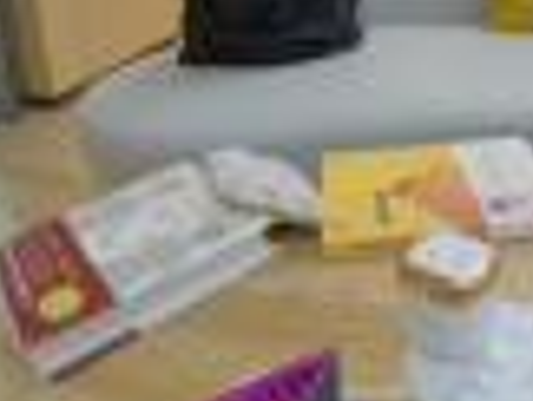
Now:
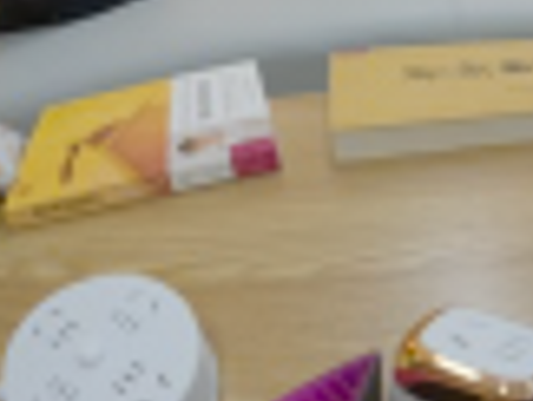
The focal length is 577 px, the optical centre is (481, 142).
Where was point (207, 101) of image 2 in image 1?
[497, 170]
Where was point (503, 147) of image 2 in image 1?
out of view
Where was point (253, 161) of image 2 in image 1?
out of view
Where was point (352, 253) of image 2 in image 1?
out of view
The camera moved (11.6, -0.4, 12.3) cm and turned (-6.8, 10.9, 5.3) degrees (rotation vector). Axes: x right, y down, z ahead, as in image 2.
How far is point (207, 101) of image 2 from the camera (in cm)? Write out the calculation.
Match in image 1: (497, 170)
Lens distortion: too large to triangulate
Estimated depth ≈ 38.8 cm
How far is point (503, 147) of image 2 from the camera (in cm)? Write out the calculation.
Match in image 1: out of view, so can't triangulate
Estimated depth ≈ 37.9 cm
